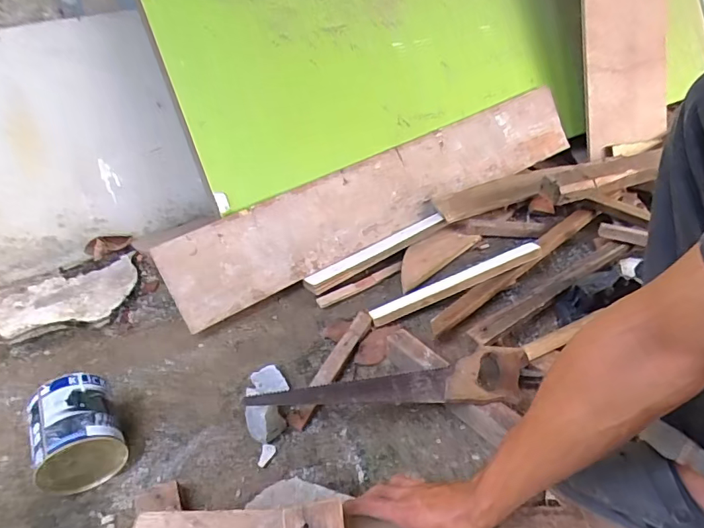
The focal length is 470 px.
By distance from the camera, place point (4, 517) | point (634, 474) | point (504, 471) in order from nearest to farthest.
point (504, 471)
point (634, 474)
point (4, 517)

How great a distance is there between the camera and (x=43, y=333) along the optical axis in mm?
896

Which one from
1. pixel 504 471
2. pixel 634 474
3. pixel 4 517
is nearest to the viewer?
pixel 504 471

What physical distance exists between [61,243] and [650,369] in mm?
1087

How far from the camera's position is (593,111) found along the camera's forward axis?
1.226 meters

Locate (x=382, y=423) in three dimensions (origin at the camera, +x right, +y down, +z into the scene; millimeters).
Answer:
(49, 251, 741)

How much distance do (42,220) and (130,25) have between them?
43.6cm

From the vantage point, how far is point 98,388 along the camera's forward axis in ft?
2.342

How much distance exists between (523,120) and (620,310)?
97.5 cm

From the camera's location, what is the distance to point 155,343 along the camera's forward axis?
0.878 meters

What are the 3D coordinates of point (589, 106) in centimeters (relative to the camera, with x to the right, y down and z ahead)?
(62.3, -41.2, 121.5)

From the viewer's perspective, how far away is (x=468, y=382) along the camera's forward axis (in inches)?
27.20

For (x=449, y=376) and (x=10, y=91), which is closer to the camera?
(x=449, y=376)

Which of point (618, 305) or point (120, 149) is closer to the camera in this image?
point (618, 305)

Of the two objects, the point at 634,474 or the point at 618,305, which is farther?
the point at 634,474

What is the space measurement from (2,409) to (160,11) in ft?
2.368

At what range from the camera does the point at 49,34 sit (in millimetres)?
897

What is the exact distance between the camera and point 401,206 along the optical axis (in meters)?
1.055

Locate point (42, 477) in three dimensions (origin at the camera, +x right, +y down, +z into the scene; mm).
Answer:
(-401, 278, 631)

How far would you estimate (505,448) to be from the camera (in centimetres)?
43.3

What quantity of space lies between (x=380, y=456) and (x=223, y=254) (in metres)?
0.448

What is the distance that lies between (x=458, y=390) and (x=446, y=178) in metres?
0.568

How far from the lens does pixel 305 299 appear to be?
3.113ft
